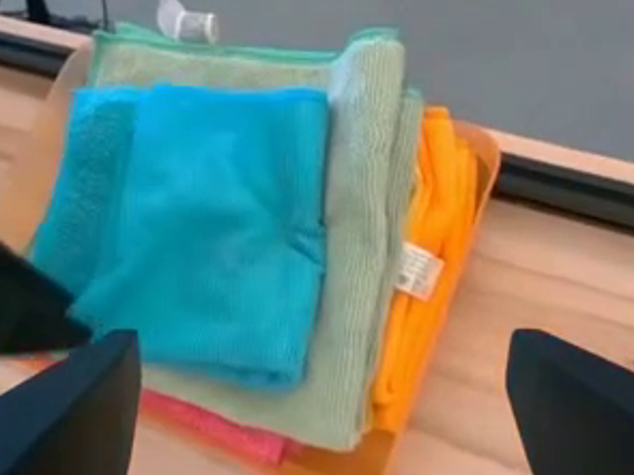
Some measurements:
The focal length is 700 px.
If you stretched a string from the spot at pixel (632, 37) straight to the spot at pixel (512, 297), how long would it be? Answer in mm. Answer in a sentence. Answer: The segment joining the spot at pixel (632, 37) and the spot at pixel (512, 297) has a length of 1119 millimetres.
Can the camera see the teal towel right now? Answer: yep
